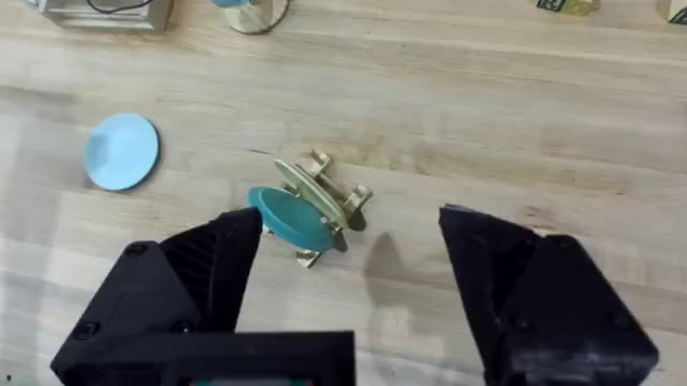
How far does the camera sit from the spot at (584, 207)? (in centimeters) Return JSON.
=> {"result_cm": 46.8}
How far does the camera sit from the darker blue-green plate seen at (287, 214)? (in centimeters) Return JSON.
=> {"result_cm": 42.6}
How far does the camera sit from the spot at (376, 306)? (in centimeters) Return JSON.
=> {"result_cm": 48.1}
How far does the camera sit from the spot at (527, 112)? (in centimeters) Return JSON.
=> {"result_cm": 49.9}
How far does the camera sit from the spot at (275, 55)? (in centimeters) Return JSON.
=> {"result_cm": 56.8}
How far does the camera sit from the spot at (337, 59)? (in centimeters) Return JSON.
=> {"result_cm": 55.2}
